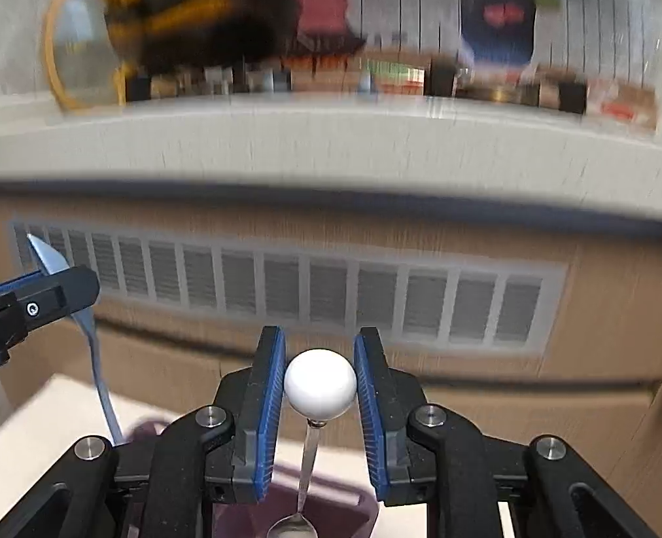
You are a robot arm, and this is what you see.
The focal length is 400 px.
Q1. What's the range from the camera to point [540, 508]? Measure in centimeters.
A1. 5.6 centimeters

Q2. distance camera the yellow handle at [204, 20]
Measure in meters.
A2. 0.412 meters

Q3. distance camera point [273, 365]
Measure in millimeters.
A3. 101 millimeters

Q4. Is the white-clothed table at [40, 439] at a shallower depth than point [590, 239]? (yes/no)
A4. No

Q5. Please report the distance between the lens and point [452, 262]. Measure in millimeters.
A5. 286 millimeters

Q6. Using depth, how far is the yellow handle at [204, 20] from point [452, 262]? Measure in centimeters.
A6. 40.9 centimeters

